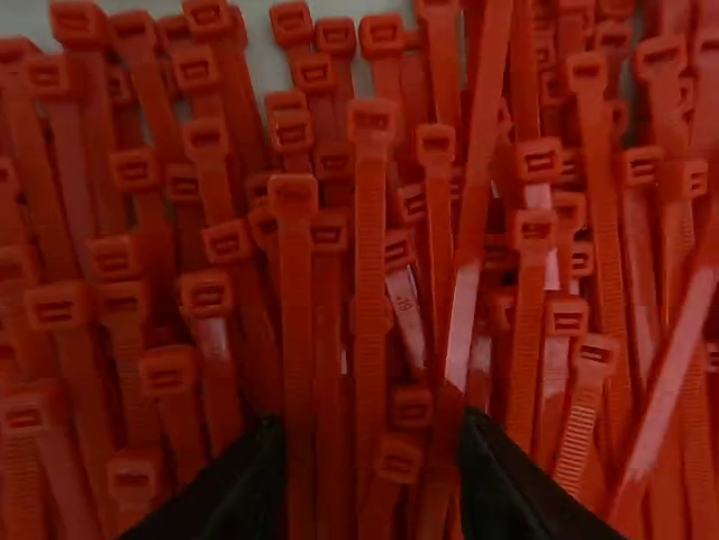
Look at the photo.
What distance separates the point at (x=669, y=70) from the point at (x=75, y=447)?
A) 0.147 metres
B) 0.087 metres
C) 0.030 metres
D) 0.051 metres
A)
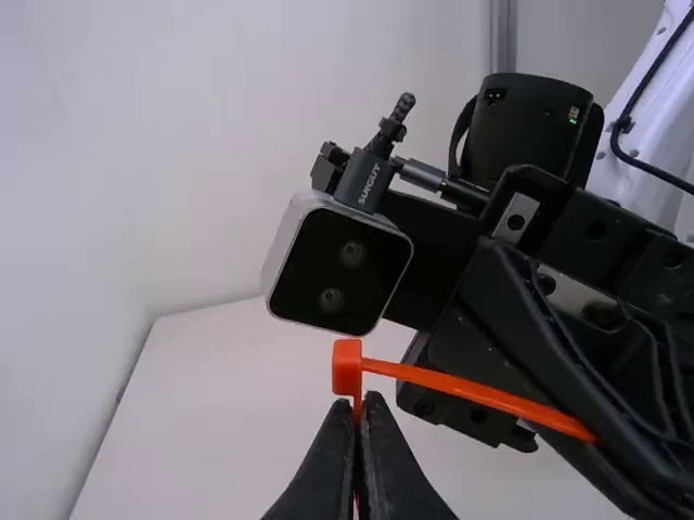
What distance separates the point at (x=550, y=341) from the point at (x=77, y=65)?
A) 0.408 metres
B) 0.878 metres
B)
